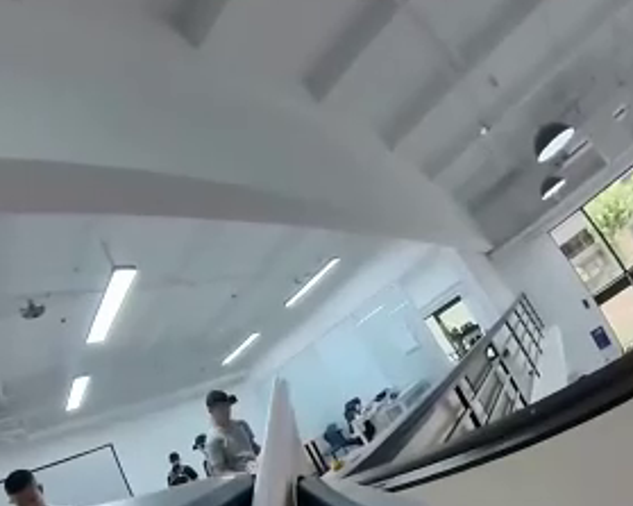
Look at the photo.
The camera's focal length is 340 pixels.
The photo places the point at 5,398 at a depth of 3.71 m.
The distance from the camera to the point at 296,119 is 2.67 m.
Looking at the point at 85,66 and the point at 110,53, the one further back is the point at 110,53.
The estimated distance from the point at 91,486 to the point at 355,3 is 4.43 m.
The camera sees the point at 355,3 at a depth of 2.77 m.
